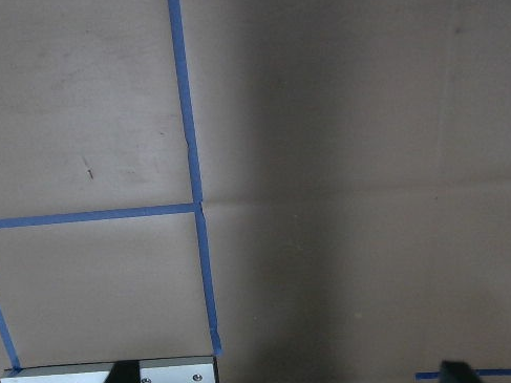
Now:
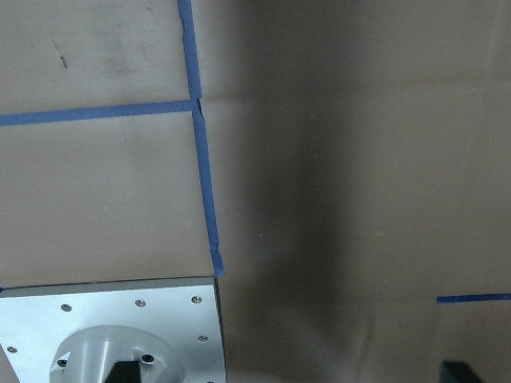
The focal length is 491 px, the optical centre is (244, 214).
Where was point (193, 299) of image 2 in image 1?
[194, 377]
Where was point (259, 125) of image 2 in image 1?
[251, 223]
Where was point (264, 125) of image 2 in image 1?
[255, 223]
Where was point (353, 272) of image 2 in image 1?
[338, 350]
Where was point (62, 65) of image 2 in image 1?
[89, 177]
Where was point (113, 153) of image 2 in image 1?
[128, 247]
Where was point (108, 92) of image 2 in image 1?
[126, 198]
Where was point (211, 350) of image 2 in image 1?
out of view
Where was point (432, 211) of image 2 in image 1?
[404, 294]
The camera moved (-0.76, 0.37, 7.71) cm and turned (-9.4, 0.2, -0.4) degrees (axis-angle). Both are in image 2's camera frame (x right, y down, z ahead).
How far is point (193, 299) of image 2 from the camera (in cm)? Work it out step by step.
Match in image 1: (194, 377)
Lens distortion: small
Corrected for the turn = (194, 377) rotated by (9.4, -0.2, 0.4) degrees = (193, 291)
Disparity in y = 291 - 299 = -8 px, too small to triangulate
Depth by eye: about 53.0 cm
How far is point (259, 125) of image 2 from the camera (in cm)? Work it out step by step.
Match in image 1: (251, 223)
Lens distortion: small
Corrected for the turn = (251, 223) rotated by (9.4, -0.2, 0.4) degrees = (250, 142)
Disparity in y = 142 - 125 = 17 px
Pixels from centre = 142 - 214 = -72 px
Depth = (focal length * move down - pixels from centre * move ahead) / disparity = (491 * 0.37 - (-72) * 7.71) / 17 = (181.67 - (-555.12)) / 17 = 736.79 / 17 = 43.3 cm
